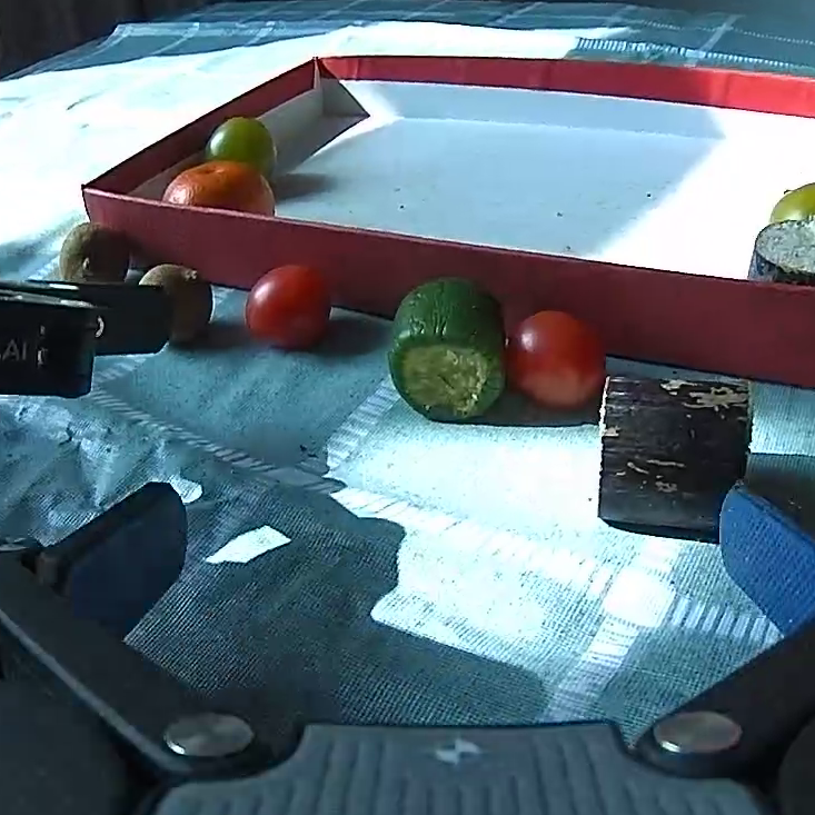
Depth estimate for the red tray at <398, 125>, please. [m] 0.434 m
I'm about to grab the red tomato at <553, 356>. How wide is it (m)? 0.026 m
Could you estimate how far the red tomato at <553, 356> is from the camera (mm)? 220 mm
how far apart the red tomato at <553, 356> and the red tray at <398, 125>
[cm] 24.5 cm
